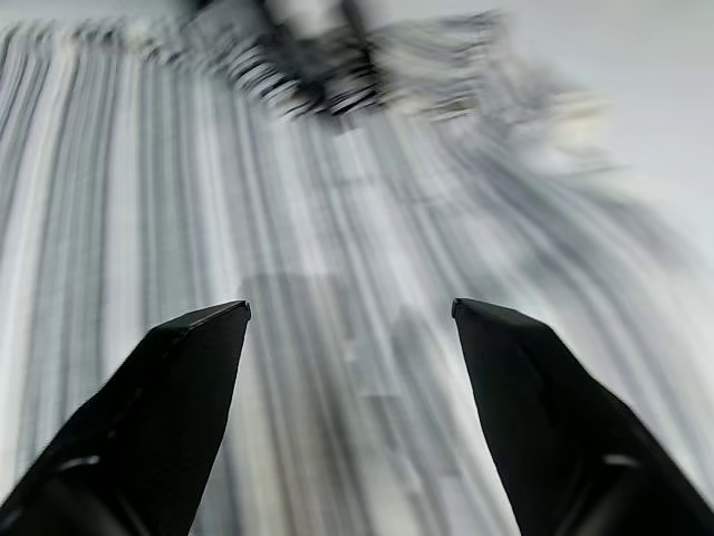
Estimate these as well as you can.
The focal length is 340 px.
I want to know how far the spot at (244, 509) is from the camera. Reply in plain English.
From where the picture was taken, the spot at (244, 509) is about 11.7 cm away.
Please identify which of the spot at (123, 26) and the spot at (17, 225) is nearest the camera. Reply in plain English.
From the camera's viewpoint, the closer of the spot at (123, 26) and the spot at (17, 225) is the spot at (17, 225).
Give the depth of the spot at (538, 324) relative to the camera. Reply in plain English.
Relative to the camera, the spot at (538, 324) sits at a depth of 7.1 cm.
